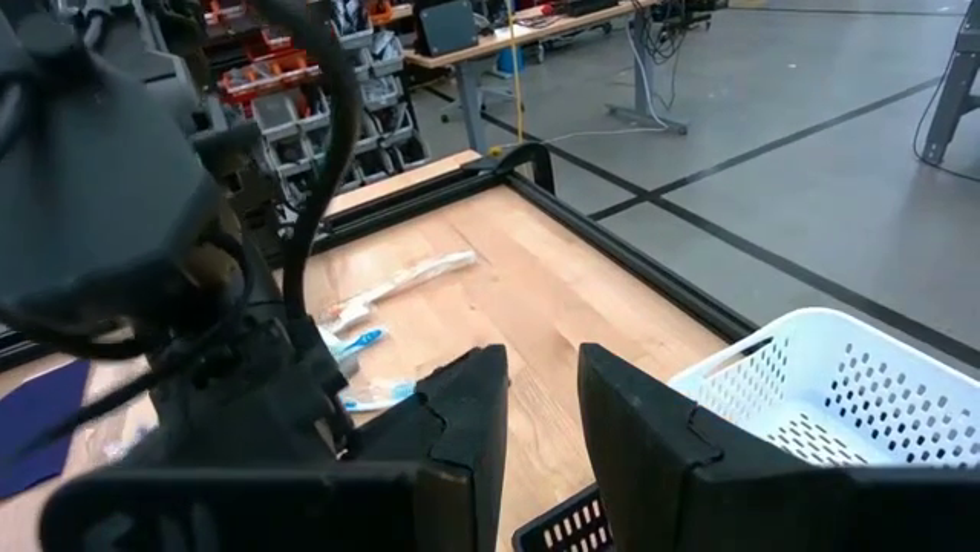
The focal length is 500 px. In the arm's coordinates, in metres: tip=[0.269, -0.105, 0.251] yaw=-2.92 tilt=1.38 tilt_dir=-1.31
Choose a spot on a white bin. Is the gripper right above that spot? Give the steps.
White bin: pixel (858, 390)
Where the gripper would land: below the picture
Error right in the picture ≈ 0.198 m
Error up in the picture ≈ 0.155 m
Picture right, in the arm's axes = (cos(yaw), sin(yaw)) = (cos(-2.92), sin(-2.92)) = (-0.976, -0.220)
Picture up, in the arm's axes = (-sin(yaw), cos(yaw)) = (0.220, -0.976)
Move = error right · picture right + error up · picture up = 0.198 · (-0.976, -0.220) + 0.155 · (0.220, -0.976) = (-0.159, -0.195) m
Target = tip + move = (0.269, -0.105) + (-0.159, -0.195) = (0.110, -0.300) m
Distance to move = √((-0.159)² + (-0.195)²) = 0.252 m
Lined up (within 0.02 m)? 0.252 ≥ 0.02, so no
